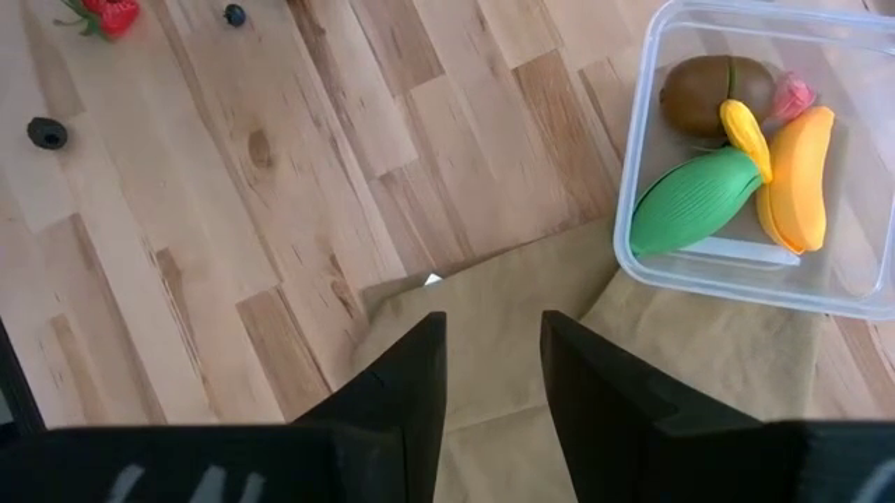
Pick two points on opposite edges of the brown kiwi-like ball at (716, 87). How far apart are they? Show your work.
Real size ~ 5.0 cm
Edge pixels: (716, 56), (716, 137)
Size in pixels = 137 - 56 = 81 px
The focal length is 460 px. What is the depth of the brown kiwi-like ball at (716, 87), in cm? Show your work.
Distance = focal length * real size / size in pixels = 460 * 5.0 / 81 = 28.4 cm
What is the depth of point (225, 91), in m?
0.353
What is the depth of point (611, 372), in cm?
7.3
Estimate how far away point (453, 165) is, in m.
0.342
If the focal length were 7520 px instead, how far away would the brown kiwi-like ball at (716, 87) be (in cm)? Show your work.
Distance = focal length * real size / size in pixels = 7520 * 5.0 / 81 = 464.2 cm
